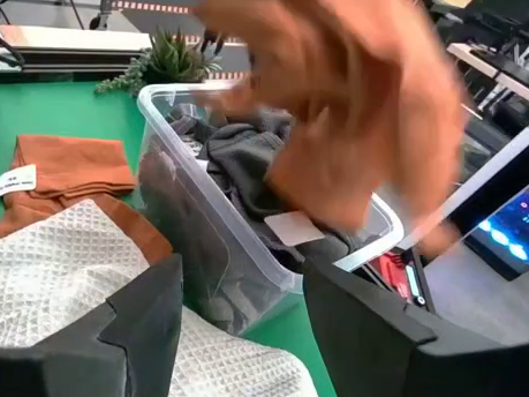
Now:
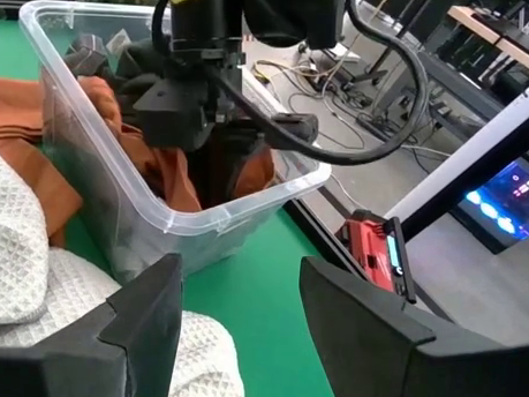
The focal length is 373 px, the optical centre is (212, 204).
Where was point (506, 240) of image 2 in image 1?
[519, 267]
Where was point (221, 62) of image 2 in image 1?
moved
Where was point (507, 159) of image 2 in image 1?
[515, 188]
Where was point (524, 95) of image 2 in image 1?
[528, 128]
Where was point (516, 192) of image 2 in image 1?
[526, 219]
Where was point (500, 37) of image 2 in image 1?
[498, 71]
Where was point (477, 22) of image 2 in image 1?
[476, 58]
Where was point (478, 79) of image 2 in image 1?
[479, 109]
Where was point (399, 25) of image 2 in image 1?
hidden
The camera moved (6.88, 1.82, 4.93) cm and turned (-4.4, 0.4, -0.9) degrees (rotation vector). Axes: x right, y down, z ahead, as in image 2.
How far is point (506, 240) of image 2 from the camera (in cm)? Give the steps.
In image 1: (519, 267)
Lens distortion: small
Corrected for the turn = (519, 267) rotated by (4.4, -0.4, 0.9) degrees = (511, 242)
Disparity in x = 511 − 506 = 5 px, too small to triangulate
Depth by eye ≈ 214.0 cm
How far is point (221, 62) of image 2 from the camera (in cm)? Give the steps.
In image 1: it moved, so can't triangulate
Depth by eye ≈ 26.9 cm
